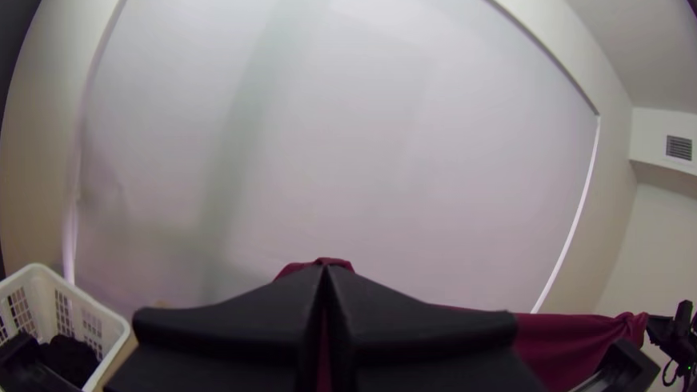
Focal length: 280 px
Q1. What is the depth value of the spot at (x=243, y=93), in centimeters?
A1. The spot at (x=243, y=93) sits about 62.3 cm away.

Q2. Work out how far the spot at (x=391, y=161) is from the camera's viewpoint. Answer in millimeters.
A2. I'd say 739 mm.

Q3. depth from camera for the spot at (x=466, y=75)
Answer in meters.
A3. That's 0.736 m.

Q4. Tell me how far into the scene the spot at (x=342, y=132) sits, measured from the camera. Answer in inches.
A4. I'd say 27.4 in.

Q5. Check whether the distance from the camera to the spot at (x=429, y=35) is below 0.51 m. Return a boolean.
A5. False

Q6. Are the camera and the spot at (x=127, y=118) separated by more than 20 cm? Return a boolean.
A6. True

